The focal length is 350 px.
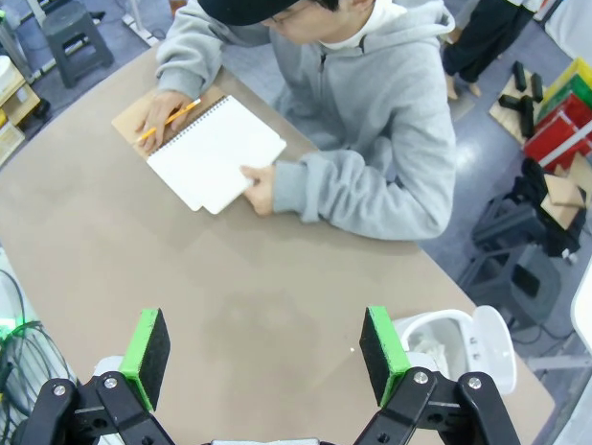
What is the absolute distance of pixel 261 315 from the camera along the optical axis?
535 millimetres

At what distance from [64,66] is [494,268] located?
7.957ft

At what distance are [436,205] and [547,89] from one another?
2231mm

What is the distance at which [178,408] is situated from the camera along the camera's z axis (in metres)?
0.47

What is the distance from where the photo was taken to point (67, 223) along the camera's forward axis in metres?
0.55

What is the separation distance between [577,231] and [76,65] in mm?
2699

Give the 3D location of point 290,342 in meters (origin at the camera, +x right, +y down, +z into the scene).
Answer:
(-0.008, 0.187, 0.524)

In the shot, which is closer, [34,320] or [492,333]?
[492,333]

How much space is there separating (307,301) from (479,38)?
1610mm

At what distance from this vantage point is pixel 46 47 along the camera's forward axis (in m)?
1.74

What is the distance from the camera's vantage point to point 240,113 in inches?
25.47

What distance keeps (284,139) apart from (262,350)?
0.38m

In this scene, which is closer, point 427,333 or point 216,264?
point 427,333

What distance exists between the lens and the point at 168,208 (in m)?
0.58

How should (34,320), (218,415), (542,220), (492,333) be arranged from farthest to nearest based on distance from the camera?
1. (542,220)
2. (34,320)
3. (218,415)
4. (492,333)

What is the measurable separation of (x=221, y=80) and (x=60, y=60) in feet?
4.98

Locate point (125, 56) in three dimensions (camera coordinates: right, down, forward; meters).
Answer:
(-1.001, -0.990, 1.735)

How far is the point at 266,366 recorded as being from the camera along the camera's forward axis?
1.667 ft

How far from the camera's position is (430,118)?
511 millimetres

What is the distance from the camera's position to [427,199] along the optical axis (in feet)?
1.76

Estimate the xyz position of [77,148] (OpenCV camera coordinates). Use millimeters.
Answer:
(-443, -154, 601)

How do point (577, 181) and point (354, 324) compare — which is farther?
point (577, 181)

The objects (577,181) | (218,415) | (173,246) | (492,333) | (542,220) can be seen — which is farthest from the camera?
(577,181)
